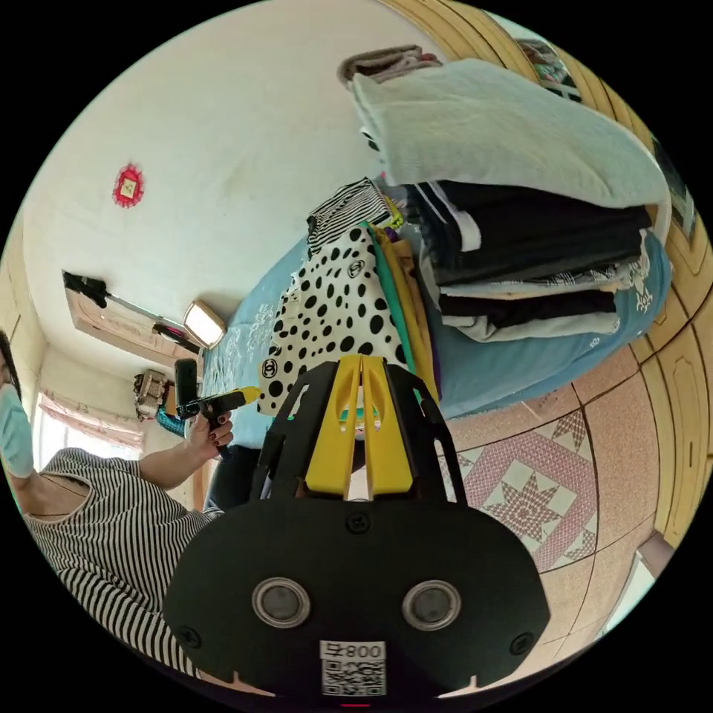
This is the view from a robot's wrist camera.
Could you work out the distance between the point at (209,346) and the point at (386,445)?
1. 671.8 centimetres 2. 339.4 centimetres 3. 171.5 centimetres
3.
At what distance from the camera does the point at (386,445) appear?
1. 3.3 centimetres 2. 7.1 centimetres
2.
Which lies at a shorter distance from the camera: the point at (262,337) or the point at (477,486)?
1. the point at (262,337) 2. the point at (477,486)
2.
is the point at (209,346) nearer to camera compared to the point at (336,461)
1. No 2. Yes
1.
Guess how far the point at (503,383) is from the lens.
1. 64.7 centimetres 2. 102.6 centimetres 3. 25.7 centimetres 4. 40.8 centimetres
3.
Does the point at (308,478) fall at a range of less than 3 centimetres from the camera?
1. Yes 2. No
2.
